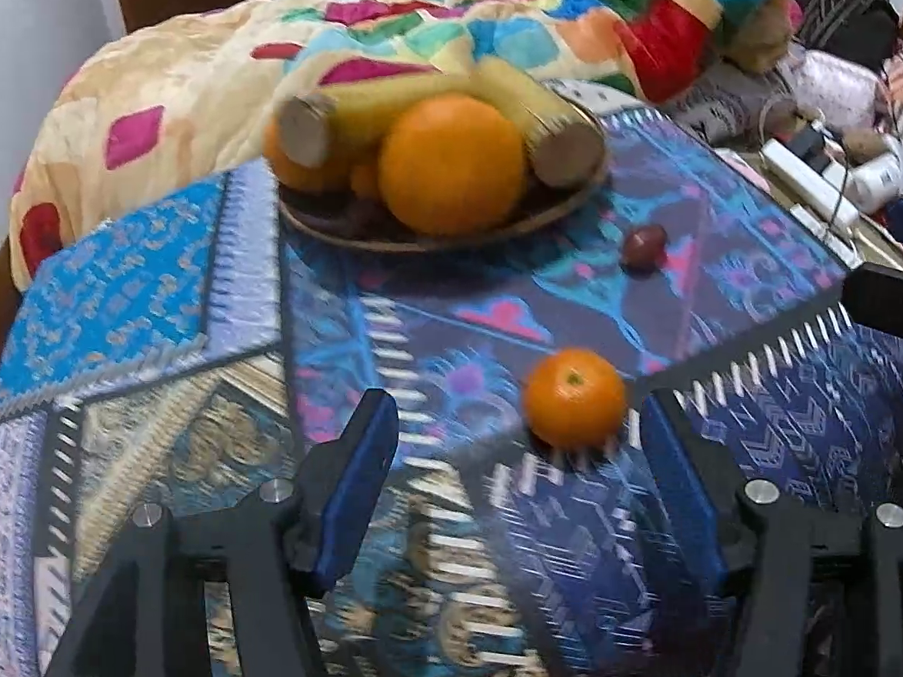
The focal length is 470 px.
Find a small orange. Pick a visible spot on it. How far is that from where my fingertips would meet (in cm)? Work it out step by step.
Where the fingertips would meet: pixel (520, 399), depth ≈ 13.1 cm
Small orange: pixel (575, 408), depth ≈ 14.0 cm
Ahead = object depth - fingertip depth = 14.0 - 13.1 = 0.9 cm
Right of the fingertips ≈ 1.7 cm
Down from the fingertips ≈ 0.5 cm
Total distance = √(ahead² + right² + down²) = √(0.9² + 1.7² + 0.5²) = 2.0 cm
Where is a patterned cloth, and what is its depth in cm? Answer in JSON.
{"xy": [443, 551], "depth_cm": 12.5}
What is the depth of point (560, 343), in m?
0.19
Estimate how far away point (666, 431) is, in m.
0.10
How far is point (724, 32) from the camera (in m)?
0.56
